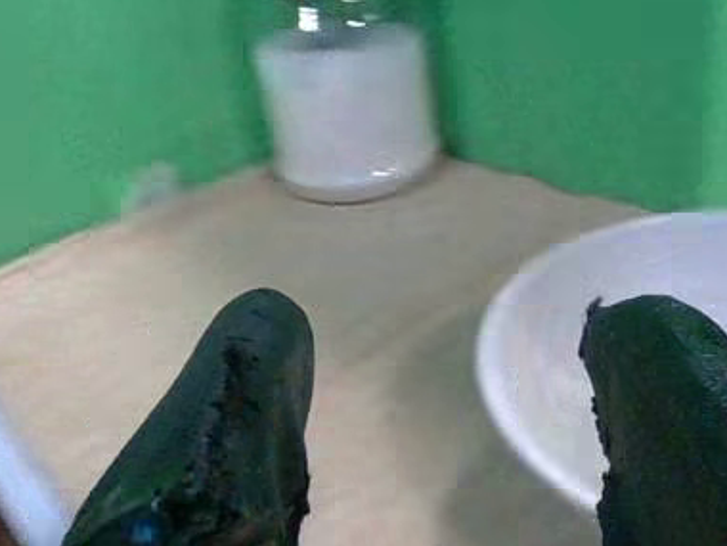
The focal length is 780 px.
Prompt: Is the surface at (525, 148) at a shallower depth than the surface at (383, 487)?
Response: no

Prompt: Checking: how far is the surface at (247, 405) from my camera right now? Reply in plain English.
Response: The z-distance from the camera to the surface at (247, 405) is 7.5 cm.

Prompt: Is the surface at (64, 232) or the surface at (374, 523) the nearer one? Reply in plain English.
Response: Between the surface at (64, 232) and the surface at (374, 523), the one more in the foreground is the surface at (374, 523).

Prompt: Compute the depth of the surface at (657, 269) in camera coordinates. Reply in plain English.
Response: The surface at (657, 269) appears at a camera distance of 28.4 cm.

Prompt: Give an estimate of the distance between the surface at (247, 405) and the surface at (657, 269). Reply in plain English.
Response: The distance from the surface at (247, 405) to the surface at (657, 269) is 24.1 cm.

